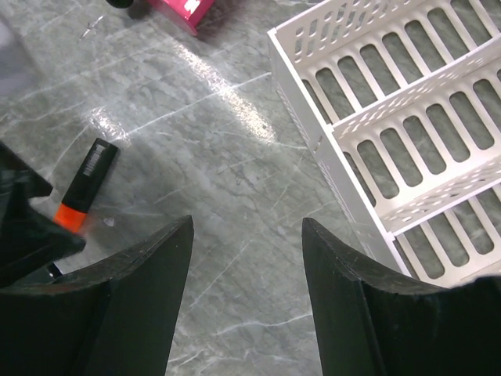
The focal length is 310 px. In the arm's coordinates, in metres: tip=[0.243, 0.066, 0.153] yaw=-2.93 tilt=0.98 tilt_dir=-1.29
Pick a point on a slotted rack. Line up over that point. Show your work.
Slotted rack: pixel (333, 30)
Where the gripper would land: (267, 220)
Gap right in the picture ≈ 0.058 m
Gap up in the picture ≈ 0.157 m
Picture right, in the arm's axes = (cos(yaw), sin(yaw)) = (cos(-2.93), sin(-2.93)) = (-0.978, -0.210)
Picture up, in the arm's axes = (-sin(yaw), cos(yaw)) = (0.210, -0.978)
Move = gap right * picture right + gap up * picture up = 0.058 * (-0.978, -0.210) + 0.157 * (0.210, -0.978) = (-0.024, -0.166) m
New position = tip + move = (0.243, 0.066) + (-0.024, -0.166) = (0.219, -0.100) m
Distance to move = sqrt((-0.024)^2 + (-0.166)^2) = 0.168 m
Already lined up (within 0.02 m)? 0.168 >= 0.02, so no
